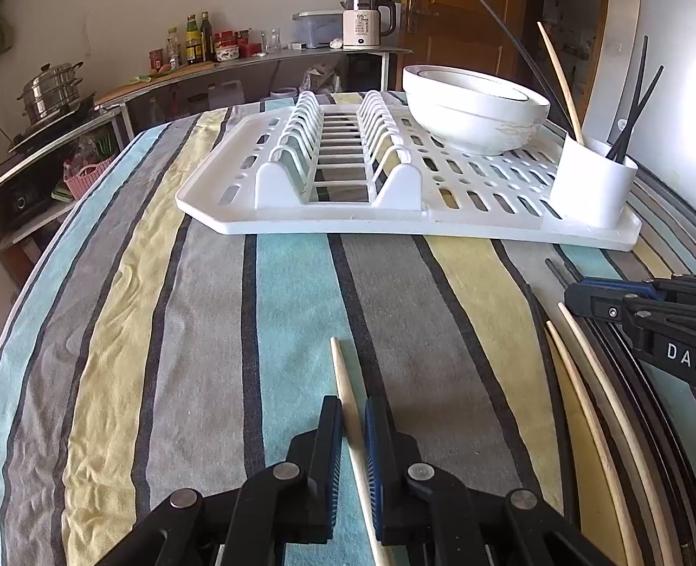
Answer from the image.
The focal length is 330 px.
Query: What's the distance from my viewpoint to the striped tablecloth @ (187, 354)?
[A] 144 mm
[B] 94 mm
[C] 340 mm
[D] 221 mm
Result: A
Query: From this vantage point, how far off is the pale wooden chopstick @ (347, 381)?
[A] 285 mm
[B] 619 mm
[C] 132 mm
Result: C
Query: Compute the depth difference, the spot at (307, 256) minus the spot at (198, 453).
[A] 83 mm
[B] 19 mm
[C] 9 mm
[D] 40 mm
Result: A
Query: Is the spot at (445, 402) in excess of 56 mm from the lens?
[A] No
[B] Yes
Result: B
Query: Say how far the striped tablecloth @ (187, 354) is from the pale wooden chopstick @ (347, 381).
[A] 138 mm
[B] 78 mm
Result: B
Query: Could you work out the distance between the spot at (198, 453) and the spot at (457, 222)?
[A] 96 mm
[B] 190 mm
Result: B
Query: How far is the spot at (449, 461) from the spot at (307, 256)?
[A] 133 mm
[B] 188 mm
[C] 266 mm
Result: A
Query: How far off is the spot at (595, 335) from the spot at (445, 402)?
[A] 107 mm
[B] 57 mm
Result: A
